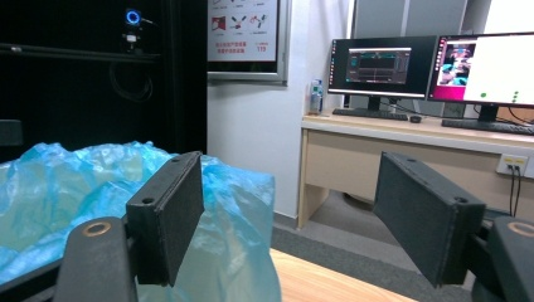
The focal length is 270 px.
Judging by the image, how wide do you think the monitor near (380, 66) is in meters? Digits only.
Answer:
0.35
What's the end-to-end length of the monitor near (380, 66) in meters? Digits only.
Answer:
0.58
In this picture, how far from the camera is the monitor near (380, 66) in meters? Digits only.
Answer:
1.67
